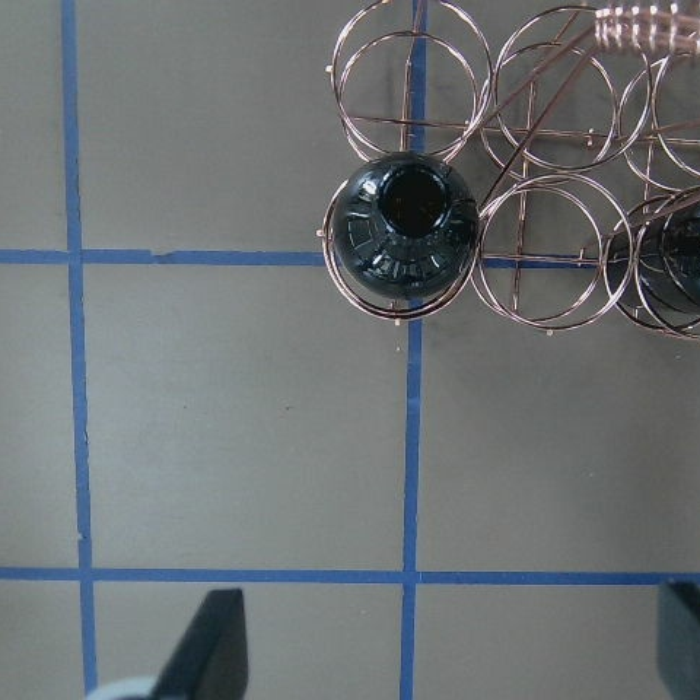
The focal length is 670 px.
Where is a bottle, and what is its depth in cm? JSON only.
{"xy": [391, 258], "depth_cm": 31.1}
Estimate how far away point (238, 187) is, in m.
0.477
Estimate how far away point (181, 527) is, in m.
0.506
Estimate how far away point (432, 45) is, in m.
0.469
